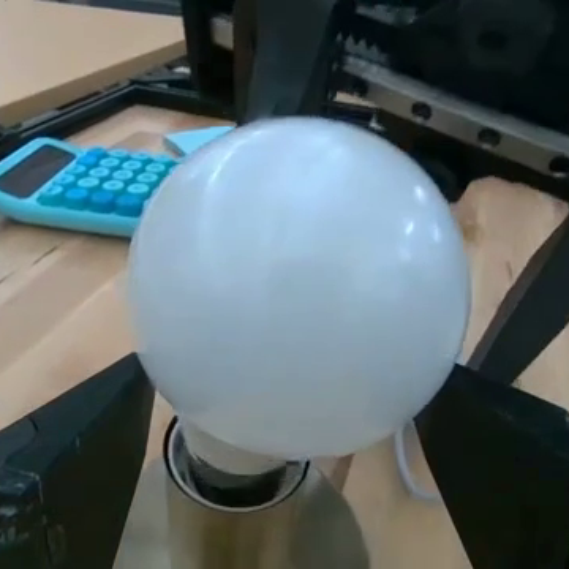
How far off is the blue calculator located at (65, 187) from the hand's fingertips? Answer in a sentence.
The fingertips are 31.6 cm from the blue calculator located at (65, 187).
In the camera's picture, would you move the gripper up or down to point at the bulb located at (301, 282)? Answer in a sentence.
It's up.
